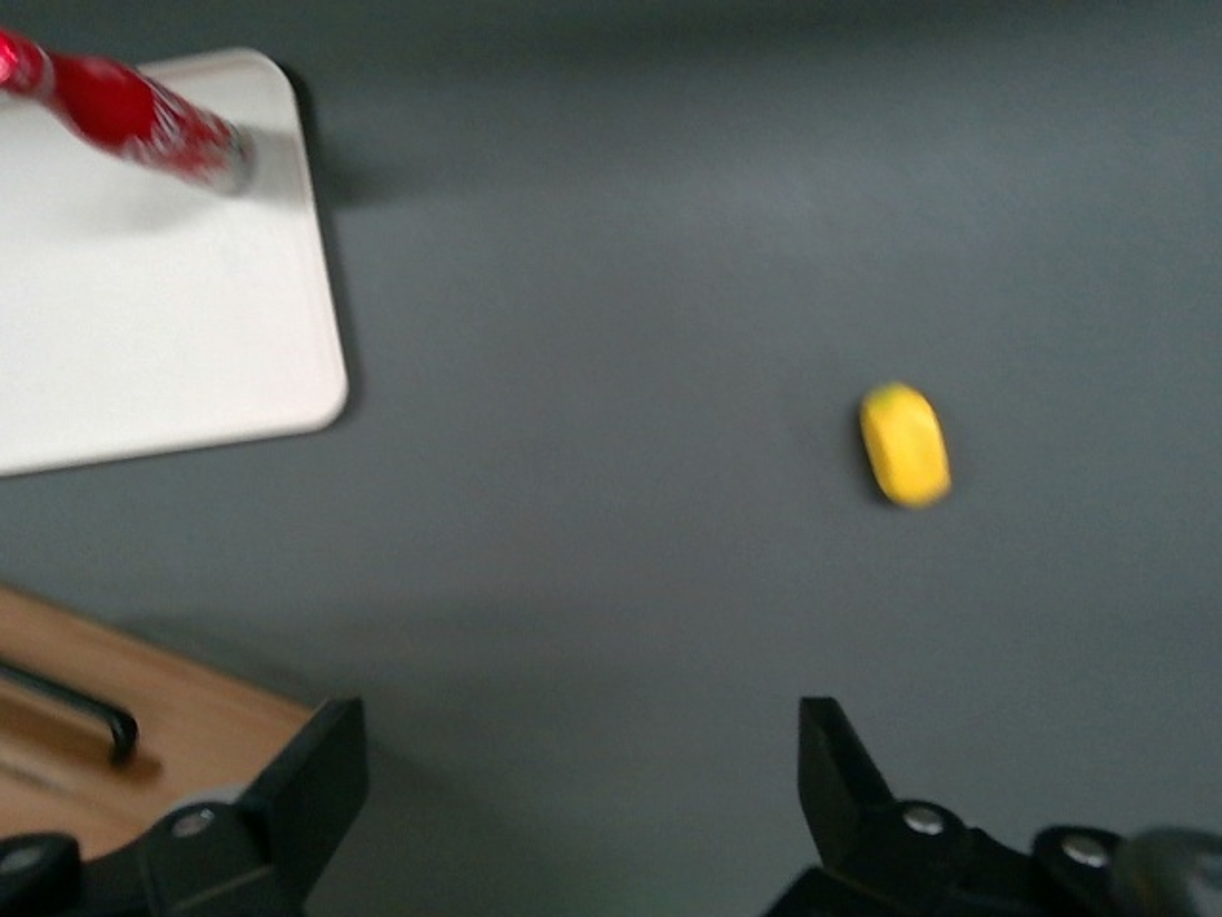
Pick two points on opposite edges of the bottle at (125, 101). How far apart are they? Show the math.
Real size ≈ 4.8 cm
Edges: (102, 149), (139, 74)
Size in the image = sqrt((139 - 102)^2 + (149 - 74)^2) = 84 px
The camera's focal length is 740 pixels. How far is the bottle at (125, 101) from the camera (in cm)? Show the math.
Distance = focal length * real size / size in the image = 740 * 4.8 / 84 = 42.3 cm
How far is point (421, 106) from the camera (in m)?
0.517
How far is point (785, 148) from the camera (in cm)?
51.0
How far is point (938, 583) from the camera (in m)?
0.540
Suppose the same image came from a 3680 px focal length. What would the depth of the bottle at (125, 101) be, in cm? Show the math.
Distance = focal length * real size / size in the image = 3680 * 4.8 / 84 = 210.3 cm
